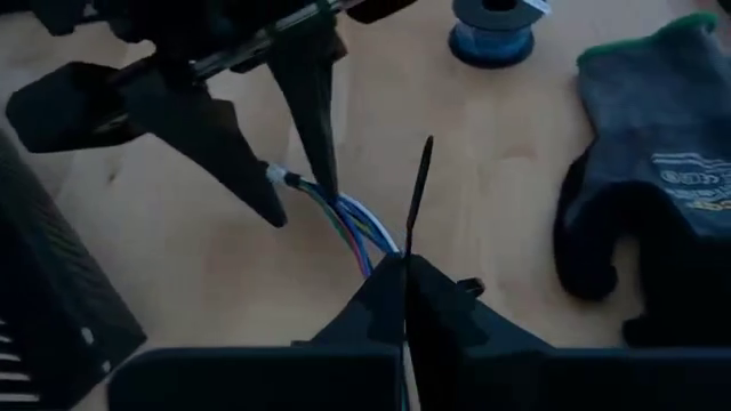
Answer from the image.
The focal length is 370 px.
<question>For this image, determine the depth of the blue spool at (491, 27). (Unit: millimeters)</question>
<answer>261</answer>
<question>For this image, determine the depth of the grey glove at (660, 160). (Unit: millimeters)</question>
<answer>202</answer>
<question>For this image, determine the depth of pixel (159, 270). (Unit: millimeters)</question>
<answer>234</answer>
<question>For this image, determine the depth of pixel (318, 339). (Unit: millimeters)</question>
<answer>61</answer>
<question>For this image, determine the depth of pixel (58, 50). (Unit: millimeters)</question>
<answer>361</answer>
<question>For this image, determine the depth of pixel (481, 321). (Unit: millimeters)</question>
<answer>67</answer>
